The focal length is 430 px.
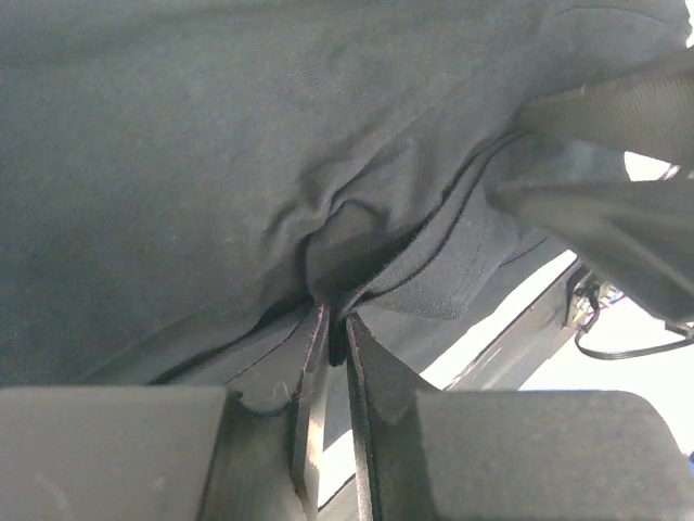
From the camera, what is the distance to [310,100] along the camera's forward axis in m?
0.124

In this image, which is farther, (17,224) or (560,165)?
(560,165)

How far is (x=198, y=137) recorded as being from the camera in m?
0.112

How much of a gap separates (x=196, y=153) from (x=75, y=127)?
28mm

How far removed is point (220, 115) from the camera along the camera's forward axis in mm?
112

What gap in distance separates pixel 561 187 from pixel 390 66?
0.071 m

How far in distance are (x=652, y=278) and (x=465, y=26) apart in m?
0.113

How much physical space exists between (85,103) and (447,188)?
0.432 feet

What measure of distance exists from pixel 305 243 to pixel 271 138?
0.135 ft

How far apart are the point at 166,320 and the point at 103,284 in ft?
0.076

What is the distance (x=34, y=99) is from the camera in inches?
3.49

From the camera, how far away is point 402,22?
13.2 cm

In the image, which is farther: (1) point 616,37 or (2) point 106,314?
(1) point 616,37

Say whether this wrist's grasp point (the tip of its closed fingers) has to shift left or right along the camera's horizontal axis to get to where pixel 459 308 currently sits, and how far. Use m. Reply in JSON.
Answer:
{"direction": "right", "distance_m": 0.059}

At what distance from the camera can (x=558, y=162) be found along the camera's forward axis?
0.221m

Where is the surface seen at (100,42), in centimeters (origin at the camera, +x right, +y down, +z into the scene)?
(-5.1, -4.7, 8.9)

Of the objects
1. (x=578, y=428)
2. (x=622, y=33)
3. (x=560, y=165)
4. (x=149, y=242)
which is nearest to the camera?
(x=578, y=428)

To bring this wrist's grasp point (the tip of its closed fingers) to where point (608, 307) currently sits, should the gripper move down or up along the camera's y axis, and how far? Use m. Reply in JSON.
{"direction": "down", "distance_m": 0.028}

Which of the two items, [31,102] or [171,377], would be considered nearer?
[31,102]

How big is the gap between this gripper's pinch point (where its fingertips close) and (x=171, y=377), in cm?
6.3

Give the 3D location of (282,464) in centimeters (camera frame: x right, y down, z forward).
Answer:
(-0.8, 2.8, 6.0)

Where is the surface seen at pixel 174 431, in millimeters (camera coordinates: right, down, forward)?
(-12, 13, 32)

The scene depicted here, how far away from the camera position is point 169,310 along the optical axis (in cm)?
13.4

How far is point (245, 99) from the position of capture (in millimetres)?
114

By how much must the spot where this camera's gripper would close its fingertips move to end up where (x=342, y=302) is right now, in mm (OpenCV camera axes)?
(3, -4, 9)

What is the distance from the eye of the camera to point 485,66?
15.8 centimetres

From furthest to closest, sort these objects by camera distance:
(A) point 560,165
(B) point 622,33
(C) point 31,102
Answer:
(A) point 560,165, (B) point 622,33, (C) point 31,102
